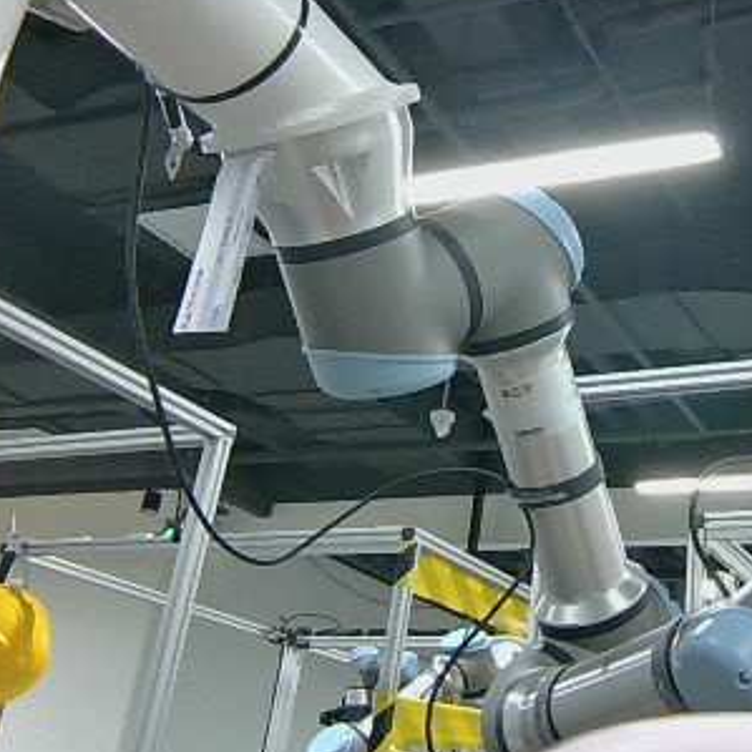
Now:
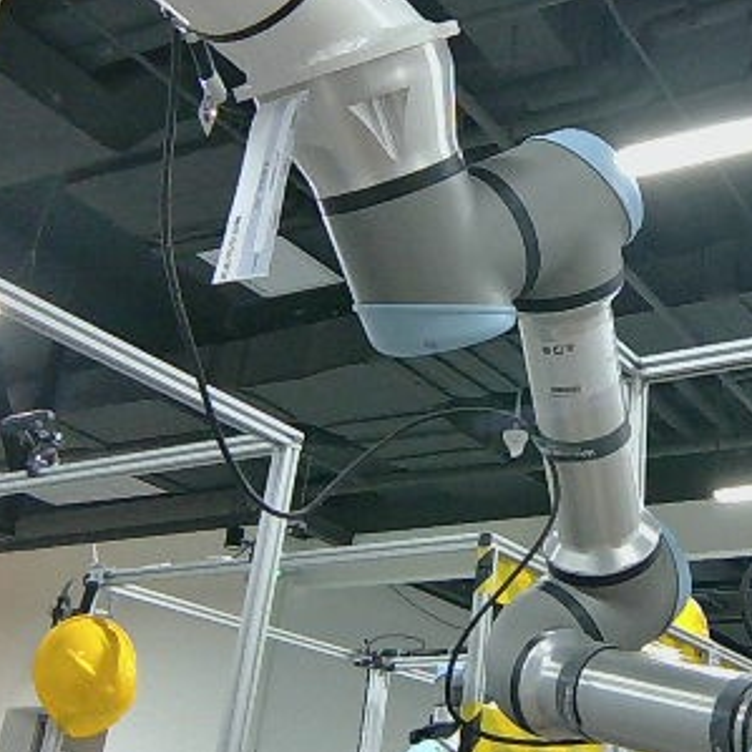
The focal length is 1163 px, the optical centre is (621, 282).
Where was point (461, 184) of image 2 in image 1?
[414, 242]
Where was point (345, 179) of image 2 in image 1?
[304, 233]
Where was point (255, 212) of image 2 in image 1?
[218, 266]
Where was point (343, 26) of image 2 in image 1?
[311, 93]
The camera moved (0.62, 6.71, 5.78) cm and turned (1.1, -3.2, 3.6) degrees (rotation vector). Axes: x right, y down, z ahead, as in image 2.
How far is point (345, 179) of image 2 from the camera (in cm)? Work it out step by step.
In image 1: (304, 233)
Lens distortion: small
Corrected for the turn = (304, 233) rotated by (-1.1, 3.2, -3.6) degrees = (371, 274)
Shift in y = 274 − 179 = 95 px
Pixels from centre = 274 − 282 = -8 px
Depth = (focal length × move down − pixels from centre × move ahead) ÷ shift = (1163 × 6.71 − (-8) × 5.78) ÷ 95 = (7803.73 − (-46.24)) ÷ 95 = 7849.97 ÷ 95 = 82.6 cm
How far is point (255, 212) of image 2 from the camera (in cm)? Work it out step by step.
In image 1: (218, 266)
Lens distortion: small
Corrected for the turn = (218, 266) rotated by (-1.1, 3.2, -3.6) degrees = (290, 311)
Shift in y = 311 − 212 = 99 px
Pixels from centre = 311 − 282 = 29 px
Depth = (focal length × move down − pixels from centre × move ahead) ÷ shift = (1163 × 6.71 − 29 × 5.78) ÷ 99 = (7803.73 − 167.62) ÷ 99 = 7636.11 ÷ 99 = 77.1 cm
